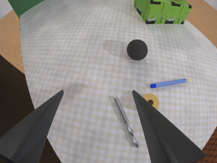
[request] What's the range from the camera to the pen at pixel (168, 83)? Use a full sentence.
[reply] The z-distance from the camera to the pen at pixel (168, 83) is 19.5 cm.
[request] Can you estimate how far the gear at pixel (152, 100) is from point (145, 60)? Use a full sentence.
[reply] The Euclidean distance from point (145, 60) to the gear at pixel (152, 100) measures 9.5 cm.
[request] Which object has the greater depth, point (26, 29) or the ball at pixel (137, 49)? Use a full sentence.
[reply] Measured from the camera, the farther of point (26, 29) and the ball at pixel (137, 49) is point (26, 29).
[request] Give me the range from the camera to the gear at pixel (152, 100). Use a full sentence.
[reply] From where the picture was taken, the gear at pixel (152, 100) is about 17.0 cm away.
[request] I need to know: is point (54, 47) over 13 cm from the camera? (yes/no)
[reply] Yes
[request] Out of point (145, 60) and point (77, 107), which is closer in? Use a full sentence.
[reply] Point (145, 60) and point (77, 107) differ in depth, and the closer of them is point (77, 107).
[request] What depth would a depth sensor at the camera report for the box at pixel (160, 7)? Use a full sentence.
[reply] The box at pixel (160, 7) has a depth from the camera of 21.8 cm.
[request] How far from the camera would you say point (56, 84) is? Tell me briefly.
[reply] The depth of point (56, 84) is 21.3 cm.
